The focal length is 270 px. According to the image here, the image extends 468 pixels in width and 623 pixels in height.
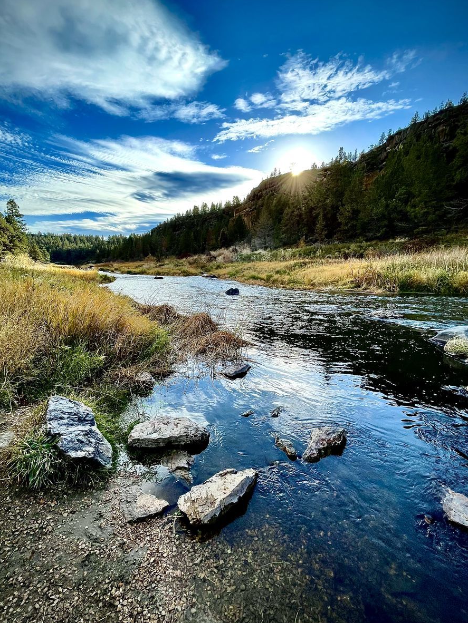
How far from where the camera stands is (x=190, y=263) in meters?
61.7

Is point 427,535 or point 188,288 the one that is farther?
point 188,288

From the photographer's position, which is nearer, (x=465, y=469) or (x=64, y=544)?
(x=64, y=544)

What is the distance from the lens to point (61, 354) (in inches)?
199

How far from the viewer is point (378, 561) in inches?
90.4

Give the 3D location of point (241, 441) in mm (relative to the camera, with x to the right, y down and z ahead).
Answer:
(103, 1795, 3801)

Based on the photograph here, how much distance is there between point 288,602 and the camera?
1.99 metres

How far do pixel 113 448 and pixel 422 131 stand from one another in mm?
92853

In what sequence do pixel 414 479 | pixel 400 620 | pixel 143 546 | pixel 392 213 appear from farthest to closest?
pixel 392 213
pixel 414 479
pixel 143 546
pixel 400 620

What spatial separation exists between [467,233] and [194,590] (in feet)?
134

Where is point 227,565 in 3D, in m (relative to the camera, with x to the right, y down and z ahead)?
(-0.06, 2.06, 2.23)

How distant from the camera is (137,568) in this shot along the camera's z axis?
84.0 inches

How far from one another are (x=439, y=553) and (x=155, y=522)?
2.46m

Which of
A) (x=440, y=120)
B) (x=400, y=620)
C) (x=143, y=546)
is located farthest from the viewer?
(x=440, y=120)

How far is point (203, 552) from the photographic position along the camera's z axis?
232 cm

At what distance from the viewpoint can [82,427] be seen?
3.30m

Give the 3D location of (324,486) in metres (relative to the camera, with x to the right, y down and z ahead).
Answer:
(0.99, 1.92, 3.05)

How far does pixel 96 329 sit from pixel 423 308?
12731 mm

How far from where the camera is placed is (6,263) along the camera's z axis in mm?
9086

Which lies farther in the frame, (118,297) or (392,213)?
(392,213)

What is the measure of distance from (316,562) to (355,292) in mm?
16862

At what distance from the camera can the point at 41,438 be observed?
2959 millimetres

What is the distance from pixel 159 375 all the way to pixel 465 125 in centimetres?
7613
